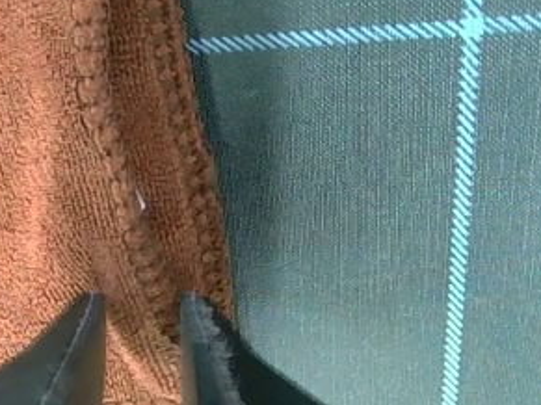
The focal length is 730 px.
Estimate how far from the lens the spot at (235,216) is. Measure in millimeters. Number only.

149

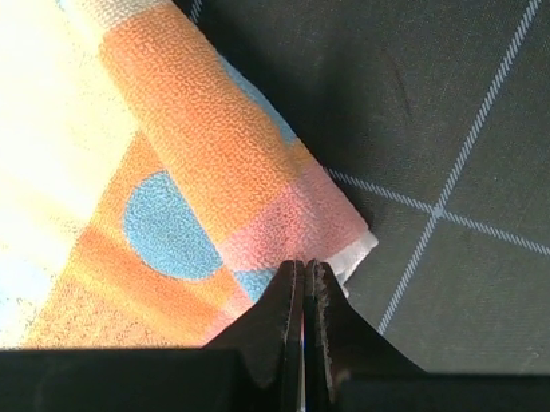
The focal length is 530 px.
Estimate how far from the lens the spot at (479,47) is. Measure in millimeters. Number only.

168

